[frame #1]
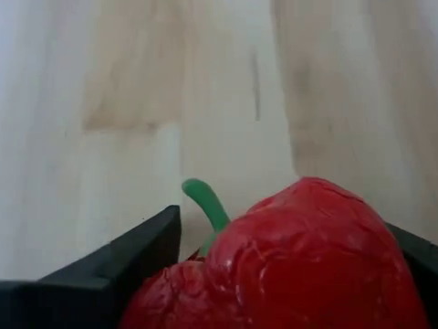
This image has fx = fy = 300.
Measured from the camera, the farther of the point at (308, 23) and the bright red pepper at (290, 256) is the point at (308, 23).
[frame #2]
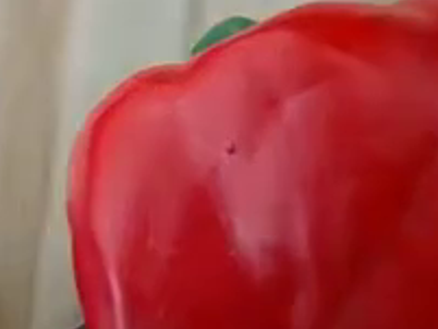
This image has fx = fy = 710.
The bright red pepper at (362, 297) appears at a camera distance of 6.8 cm.
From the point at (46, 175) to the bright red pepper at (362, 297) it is 21.7 cm.
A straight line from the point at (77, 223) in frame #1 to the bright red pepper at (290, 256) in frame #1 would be 9.2 cm long.
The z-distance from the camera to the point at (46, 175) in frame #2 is 27.1 cm.
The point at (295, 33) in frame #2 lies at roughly 7.8 cm from the camera.
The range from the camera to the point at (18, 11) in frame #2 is 28.2 cm.
